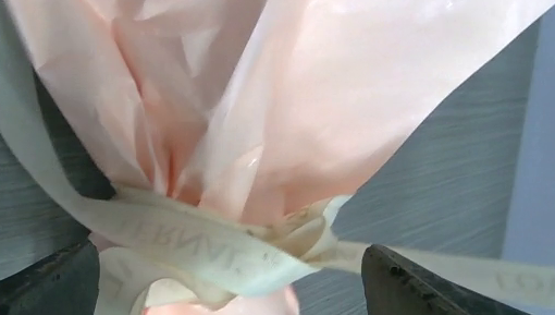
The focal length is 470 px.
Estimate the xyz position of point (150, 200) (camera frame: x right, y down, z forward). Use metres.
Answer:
(-0.051, 0.017, 0.183)

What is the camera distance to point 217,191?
7.51 inches

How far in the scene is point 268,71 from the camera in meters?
0.185

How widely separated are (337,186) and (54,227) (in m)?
0.143

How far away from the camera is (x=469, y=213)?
1.718 ft

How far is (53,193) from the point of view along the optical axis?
0.633 feet

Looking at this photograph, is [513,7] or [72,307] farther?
[513,7]

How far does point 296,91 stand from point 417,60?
62mm

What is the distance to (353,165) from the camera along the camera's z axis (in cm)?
25.2

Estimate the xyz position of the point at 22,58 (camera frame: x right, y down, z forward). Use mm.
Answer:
(-100, -39, 179)

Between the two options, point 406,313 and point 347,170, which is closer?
point 406,313

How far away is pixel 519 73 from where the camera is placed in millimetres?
559

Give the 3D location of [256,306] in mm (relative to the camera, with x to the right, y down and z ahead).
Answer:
(-10, 69, 214)

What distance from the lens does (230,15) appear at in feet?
0.575

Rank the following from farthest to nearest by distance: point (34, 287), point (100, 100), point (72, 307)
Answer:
1. point (100, 100)
2. point (72, 307)
3. point (34, 287)

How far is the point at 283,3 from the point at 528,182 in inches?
21.52

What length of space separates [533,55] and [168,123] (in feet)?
1.728

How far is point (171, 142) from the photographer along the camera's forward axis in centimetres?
18.7

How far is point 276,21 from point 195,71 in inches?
1.38

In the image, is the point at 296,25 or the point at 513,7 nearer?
the point at 296,25

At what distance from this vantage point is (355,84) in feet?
0.760

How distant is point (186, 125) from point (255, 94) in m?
0.029

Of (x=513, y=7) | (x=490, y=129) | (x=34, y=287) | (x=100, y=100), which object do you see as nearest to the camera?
(x=34, y=287)
